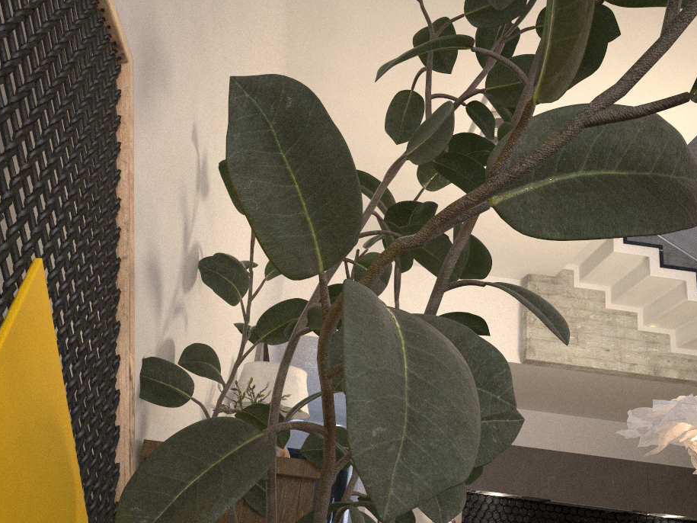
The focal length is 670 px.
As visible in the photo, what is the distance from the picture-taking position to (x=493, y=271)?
6.36m

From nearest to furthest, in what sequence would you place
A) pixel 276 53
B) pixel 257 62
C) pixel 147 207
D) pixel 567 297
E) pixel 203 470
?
pixel 203 470 → pixel 147 207 → pixel 257 62 → pixel 276 53 → pixel 567 297

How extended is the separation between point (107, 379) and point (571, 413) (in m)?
7.84

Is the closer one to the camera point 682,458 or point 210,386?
point 210,386

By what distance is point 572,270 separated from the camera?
6340mm

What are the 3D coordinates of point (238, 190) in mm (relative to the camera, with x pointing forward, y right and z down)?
(528, -86, -55)

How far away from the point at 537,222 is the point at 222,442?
344 millimetres

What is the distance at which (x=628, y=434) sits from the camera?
373cm

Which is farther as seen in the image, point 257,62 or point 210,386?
point 257,62

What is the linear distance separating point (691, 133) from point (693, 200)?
4.08 m

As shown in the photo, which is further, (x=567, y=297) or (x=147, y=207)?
(x=567, y=297)

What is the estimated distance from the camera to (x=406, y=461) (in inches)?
15.2

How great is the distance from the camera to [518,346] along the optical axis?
245 inches

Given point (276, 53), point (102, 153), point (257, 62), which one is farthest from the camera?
point (276, 53)

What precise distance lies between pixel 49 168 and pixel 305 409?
2670 millimetres

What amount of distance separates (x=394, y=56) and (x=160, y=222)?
2.62 meters

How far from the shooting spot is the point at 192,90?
1653mm

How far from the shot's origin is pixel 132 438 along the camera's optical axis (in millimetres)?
746

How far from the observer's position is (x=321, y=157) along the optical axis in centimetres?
56

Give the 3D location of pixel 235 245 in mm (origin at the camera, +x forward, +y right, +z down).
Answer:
(2746, -460, -66)

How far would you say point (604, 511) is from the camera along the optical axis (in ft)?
24.6

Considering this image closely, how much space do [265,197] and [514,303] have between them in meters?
6.07

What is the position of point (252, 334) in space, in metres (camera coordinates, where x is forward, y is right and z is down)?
(2.03, -0.29, 0.22)
